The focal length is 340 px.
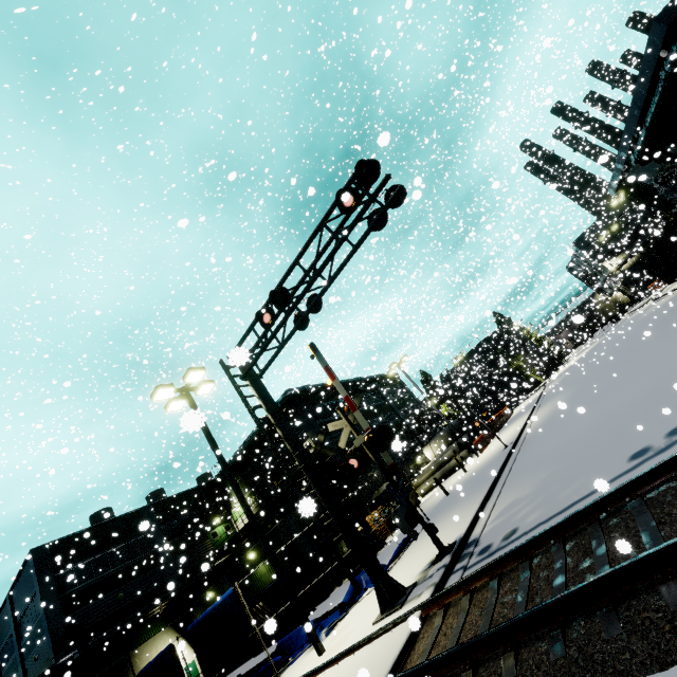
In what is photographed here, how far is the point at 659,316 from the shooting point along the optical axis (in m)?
24.0

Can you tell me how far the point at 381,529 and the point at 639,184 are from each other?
37979 millimetres

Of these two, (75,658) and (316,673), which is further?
(75,658)

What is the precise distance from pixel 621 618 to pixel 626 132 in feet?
107

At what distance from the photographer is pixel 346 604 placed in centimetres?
1304

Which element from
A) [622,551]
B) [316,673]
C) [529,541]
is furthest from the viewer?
[316,673]

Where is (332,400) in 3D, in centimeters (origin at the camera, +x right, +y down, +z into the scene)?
(-63, 674, 3684)

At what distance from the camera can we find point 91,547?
92.6ft

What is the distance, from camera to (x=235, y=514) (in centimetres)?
3709

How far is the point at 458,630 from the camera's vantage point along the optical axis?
5543 mm

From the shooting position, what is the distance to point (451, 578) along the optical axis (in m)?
8.08

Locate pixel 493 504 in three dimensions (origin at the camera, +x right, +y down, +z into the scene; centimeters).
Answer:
(523, 559, 1143)

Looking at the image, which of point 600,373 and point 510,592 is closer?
point 510,592

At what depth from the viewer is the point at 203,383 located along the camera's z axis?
1392 cm

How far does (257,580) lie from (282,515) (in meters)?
6.31

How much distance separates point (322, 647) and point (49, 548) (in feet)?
95.3

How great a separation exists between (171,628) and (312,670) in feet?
91.3

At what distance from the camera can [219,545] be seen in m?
33.2

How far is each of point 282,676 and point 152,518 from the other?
1062 inches

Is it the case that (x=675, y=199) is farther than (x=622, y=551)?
Yes

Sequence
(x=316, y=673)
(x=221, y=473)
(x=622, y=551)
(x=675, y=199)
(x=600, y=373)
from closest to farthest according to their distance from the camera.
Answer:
(x=622, y=551)
(x=316, y=673)
(x=600, y=373)
(x=675, y=199)
(x=221, y=473)

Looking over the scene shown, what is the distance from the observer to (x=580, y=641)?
3576 mm

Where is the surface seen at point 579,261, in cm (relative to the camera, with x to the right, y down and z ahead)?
(5150, -1641, 7244)
